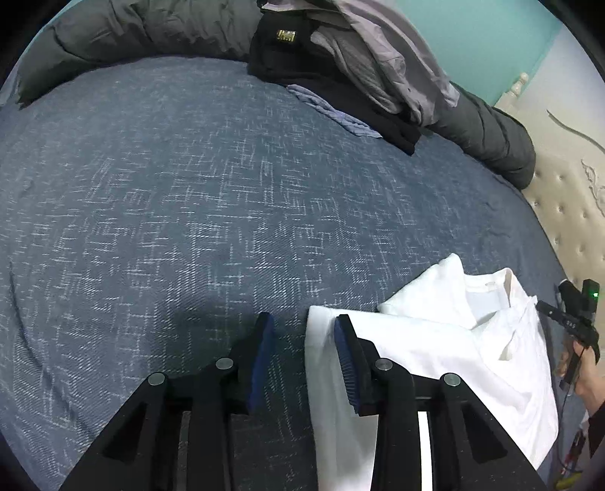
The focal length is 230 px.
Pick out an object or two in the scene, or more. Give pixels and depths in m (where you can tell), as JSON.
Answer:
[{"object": "cream tufted headboard", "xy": [567, 212]}, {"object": "blue bedspread", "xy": [189, 189], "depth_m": 0.144}, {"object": "white shirt", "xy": [435, 348], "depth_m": 0.132}]

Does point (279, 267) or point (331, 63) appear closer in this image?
point (279, 267)

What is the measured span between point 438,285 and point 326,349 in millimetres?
121

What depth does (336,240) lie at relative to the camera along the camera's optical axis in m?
0.168

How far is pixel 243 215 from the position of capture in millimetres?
149

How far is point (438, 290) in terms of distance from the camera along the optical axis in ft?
0.573

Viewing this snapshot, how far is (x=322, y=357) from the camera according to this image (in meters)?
0.118

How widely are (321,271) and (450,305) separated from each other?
124mm

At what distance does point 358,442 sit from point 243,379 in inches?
3.11

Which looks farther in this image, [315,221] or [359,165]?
[359,165]

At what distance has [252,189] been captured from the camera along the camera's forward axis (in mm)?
163

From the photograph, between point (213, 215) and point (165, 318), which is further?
point (213, 215)

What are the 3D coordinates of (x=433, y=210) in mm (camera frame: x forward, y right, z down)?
(267, 169, -63)

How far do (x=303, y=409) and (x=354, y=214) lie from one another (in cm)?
15.3

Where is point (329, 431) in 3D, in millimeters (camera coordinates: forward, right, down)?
(98, 14, 91)

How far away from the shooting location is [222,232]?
137 millimetres

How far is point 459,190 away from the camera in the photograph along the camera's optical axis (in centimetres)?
35.8

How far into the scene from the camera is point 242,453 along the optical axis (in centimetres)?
8.0
